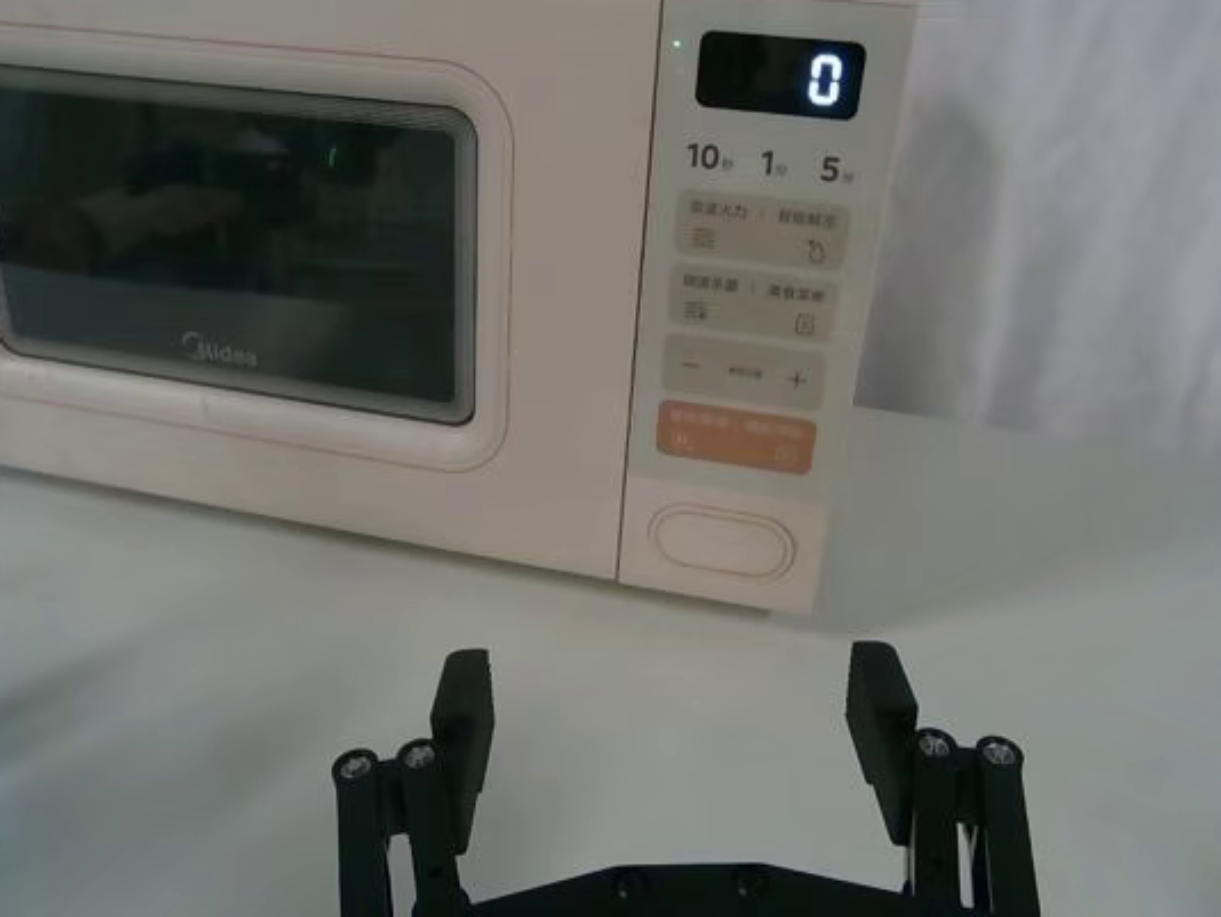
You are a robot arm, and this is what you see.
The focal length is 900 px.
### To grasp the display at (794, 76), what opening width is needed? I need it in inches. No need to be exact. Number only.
1

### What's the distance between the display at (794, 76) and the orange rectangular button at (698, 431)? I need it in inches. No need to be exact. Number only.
5

